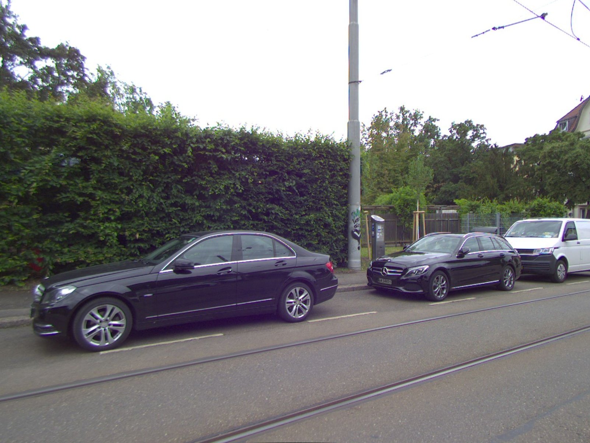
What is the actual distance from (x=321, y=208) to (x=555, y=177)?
22825mm

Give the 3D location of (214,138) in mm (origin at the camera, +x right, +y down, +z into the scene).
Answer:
(-2011, -1984, 9148)

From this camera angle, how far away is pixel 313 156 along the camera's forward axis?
11116 millimetres

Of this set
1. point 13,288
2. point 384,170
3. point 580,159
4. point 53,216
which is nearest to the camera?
point 13,288

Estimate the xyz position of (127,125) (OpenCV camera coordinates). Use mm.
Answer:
(-3704, -2039, 8089)

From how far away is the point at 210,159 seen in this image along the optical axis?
33.0 feet

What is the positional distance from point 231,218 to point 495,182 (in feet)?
125

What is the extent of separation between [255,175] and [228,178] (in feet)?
5.68

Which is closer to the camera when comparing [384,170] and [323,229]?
[323,229]

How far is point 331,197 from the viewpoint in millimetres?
11164

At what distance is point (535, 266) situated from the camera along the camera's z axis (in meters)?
10.7

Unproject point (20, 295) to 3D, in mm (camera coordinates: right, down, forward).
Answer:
(-5056, 1317, 6714)

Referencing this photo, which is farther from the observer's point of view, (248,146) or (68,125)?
(248,146)

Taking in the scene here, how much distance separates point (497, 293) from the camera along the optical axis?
8.28 meters

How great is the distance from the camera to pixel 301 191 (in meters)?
10.7

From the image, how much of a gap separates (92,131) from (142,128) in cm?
105

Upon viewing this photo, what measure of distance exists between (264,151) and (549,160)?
82.2 feet

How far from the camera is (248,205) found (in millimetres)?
9606

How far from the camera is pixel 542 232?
11.4 meters

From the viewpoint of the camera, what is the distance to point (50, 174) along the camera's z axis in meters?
7.76

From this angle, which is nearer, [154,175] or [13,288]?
[13,288]

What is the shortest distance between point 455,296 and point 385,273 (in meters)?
1.68

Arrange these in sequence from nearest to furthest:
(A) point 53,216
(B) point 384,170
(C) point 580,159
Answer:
(A) point 53,216, (C) point 580,159, (B) point 384,170
